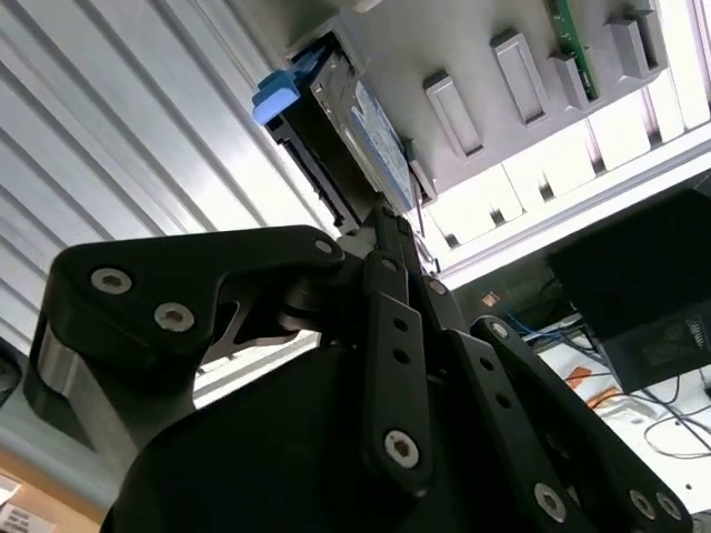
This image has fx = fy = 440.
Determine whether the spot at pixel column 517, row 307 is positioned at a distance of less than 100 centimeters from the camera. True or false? false
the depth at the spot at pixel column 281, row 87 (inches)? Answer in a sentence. The spot at pixel column 281, row 87 lies at roughly 5.6 inches from the camera.
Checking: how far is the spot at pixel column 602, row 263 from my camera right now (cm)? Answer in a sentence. The spot at pixel column 602, row 263 has a depth from the camera of 116.1 centimeters.
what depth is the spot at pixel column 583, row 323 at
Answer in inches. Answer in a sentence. From the lens, the spot at pixel column 583, row 323 is about 42.7 inches away.
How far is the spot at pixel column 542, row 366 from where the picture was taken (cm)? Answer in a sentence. The spot at pixel column 542, row 366 lies at roughly 11.0 centimeters from the camera.
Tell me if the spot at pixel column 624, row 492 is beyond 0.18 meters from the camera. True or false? false
